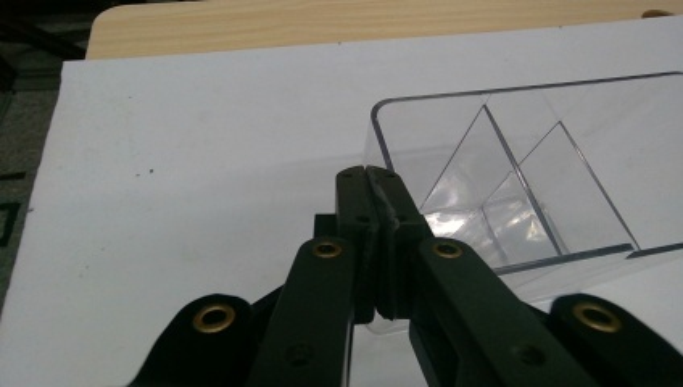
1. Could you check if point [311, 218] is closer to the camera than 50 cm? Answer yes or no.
yes
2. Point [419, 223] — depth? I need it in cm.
8.2 cm
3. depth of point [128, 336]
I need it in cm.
16.8 cm
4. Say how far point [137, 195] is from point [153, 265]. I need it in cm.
4.6 cm
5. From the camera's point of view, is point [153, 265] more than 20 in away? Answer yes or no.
no
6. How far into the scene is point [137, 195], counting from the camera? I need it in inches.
8.0 in
